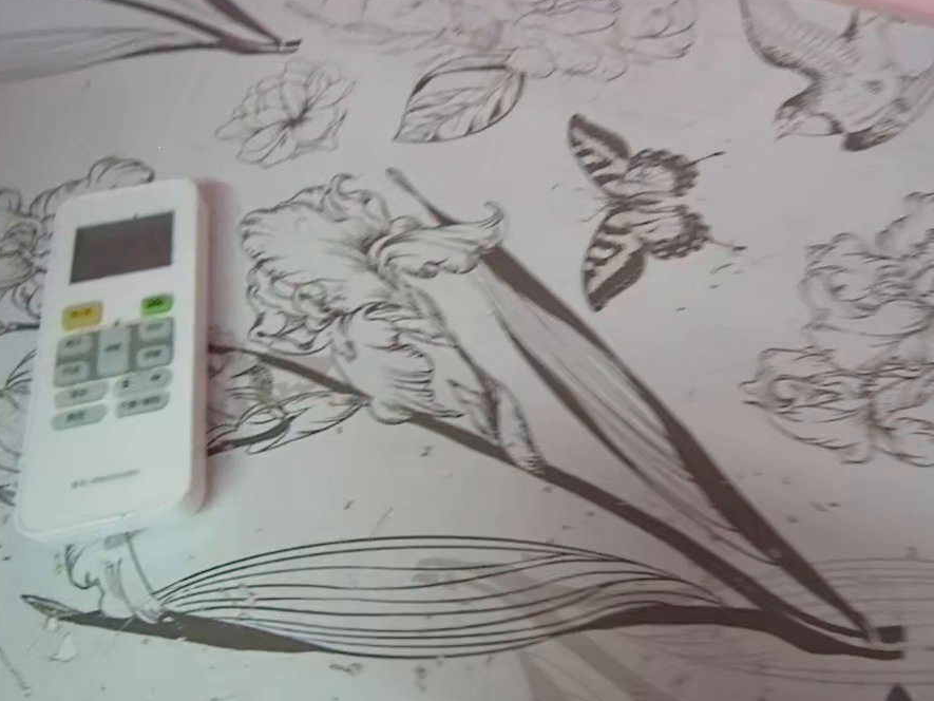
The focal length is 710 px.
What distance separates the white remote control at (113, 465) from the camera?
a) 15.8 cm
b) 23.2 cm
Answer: b
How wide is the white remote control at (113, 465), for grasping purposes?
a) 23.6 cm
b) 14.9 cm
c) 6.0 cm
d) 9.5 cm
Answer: c
